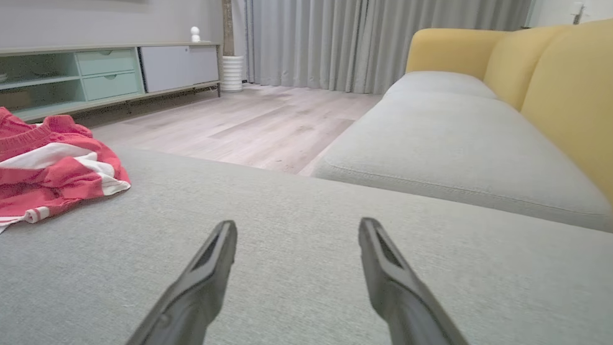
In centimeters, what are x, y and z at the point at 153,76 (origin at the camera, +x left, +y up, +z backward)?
(114.4, 72.0, -231.7)

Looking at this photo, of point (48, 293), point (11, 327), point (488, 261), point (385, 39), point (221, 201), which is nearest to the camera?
point (11, 327)

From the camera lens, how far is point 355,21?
11.501ft

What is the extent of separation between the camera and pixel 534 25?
2595 millimetres

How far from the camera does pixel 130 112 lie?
2.390m

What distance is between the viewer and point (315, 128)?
2155 millimetres

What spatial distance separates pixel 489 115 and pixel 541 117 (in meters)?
0.246

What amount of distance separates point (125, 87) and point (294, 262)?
7.667ft

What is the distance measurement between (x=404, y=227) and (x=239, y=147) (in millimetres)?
1540

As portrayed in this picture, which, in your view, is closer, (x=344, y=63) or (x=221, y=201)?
(x=221, y=201)

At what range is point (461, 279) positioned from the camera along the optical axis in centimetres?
25.6

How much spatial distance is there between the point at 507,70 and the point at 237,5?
309.9 centimetres

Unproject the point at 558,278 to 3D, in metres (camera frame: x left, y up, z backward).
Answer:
(-0.226, -0.095, -0.268)

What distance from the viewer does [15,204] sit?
32.4 cm

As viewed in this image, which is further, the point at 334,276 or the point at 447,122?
the point at 447,122

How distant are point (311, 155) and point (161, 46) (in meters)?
1.561

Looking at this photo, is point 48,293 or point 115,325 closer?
point 115,325

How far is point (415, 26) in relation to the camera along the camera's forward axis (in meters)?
3.320

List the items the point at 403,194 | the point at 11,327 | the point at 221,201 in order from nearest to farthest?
1. the point at 11,327
2. the point at 221,201
3. the point at 403,194

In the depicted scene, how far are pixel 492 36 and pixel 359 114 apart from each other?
108.6cm

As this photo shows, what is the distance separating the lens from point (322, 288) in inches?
9.41

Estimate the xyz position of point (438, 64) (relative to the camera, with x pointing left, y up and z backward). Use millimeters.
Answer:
(-1049, 855, -2566)

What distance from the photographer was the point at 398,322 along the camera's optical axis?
71 mm
